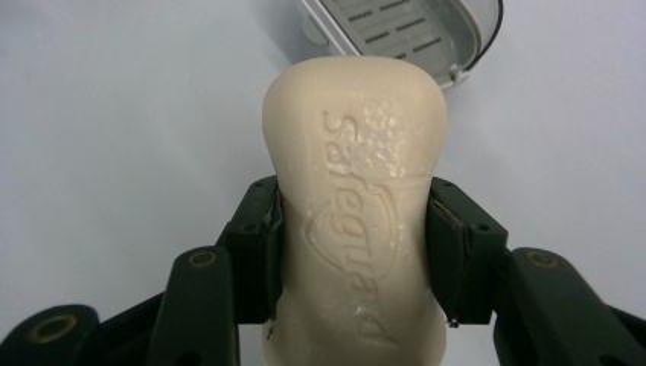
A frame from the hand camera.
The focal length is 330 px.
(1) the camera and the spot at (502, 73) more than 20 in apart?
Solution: No
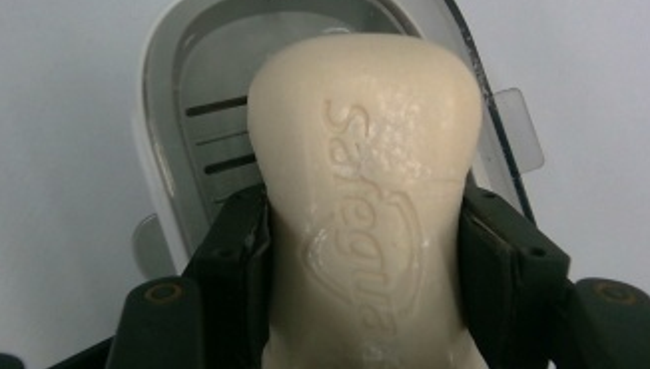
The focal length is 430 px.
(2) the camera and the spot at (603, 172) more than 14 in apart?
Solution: No
